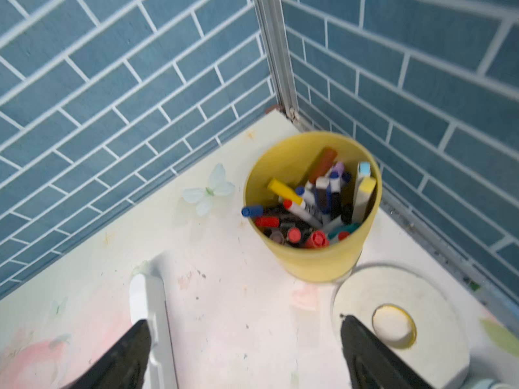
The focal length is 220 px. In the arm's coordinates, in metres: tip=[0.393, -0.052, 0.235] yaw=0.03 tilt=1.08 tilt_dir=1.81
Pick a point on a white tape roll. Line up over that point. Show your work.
White tape roll: pixel (430, 336)
Where the gripper would land: (305, 344)
Offset right in the image ≈ 0.130 m
Offset up in the image ≈ 0.006 m
Image right, in the arm's axes = (cos(yaw), sin(yaw)) = (cos(0.03), sin(0.03)) = (1.000, 0.030)
Image up, in the arm's axes = (-sin(yaw), cos(yaw)) = (-0.030, 1.000)
Move = offset right · image right + offset up · image up = 0.130 · (1.000, 0.030) + 0.006 · (-0.030, 1.000) = (0.130, 0.010) m
Goal = tip + move = (0.393, -0.052) + (0.130, 0.010) = (0.523, -0.042) m
Distance to move = √(0.130² + 0.010²) = 0.130 m
Lined up to begin with (within 0.02 m)? 0.130 ≥ 0.02, so no
